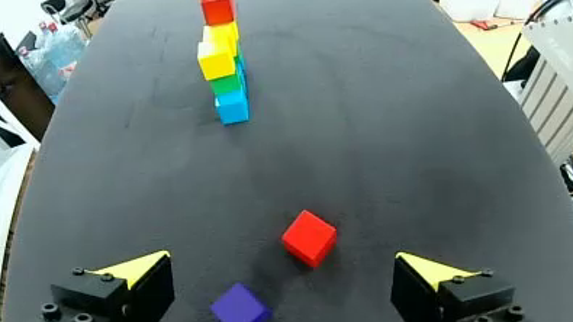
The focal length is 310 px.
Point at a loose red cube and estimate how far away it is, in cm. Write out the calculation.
Location: (309, 237)
Edges: (290, 224), (328, 253)
Span in the image = sqrt((328 - 290)^2 + (253 - 224)^2) = 48 px
Actual span: about 3.7 cm
Depth = focal length * actual span / span in the image = 310 * 3.7 / 48 = 23.9 cm
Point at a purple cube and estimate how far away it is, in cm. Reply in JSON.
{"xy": [240, 309], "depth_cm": 19.6}
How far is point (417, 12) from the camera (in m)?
0.43
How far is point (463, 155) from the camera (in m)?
0.27
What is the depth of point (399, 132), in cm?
30.2
